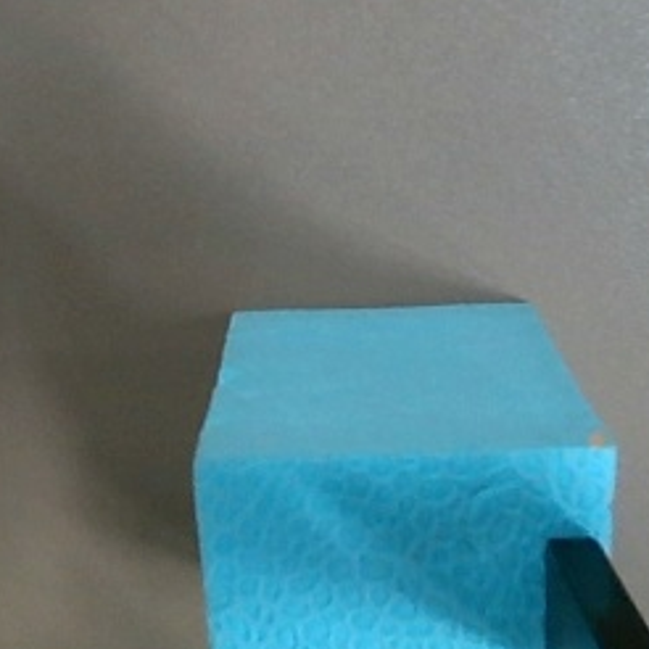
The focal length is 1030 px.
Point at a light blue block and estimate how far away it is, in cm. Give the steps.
Position in the image: (394, 457)
Endpoints: (203, 566), (541, 554)
Size in pixels = √((541 - 203)² + (566 - 554)²) = 338 px
True size ≈ 4.7 cm
Depth = focal length · true size / size in pixels = 1030 · 4.7 / 338 = 14.3 cm
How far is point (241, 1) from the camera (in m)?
0.19
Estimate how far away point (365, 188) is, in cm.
19.2
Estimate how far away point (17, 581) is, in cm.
20.7
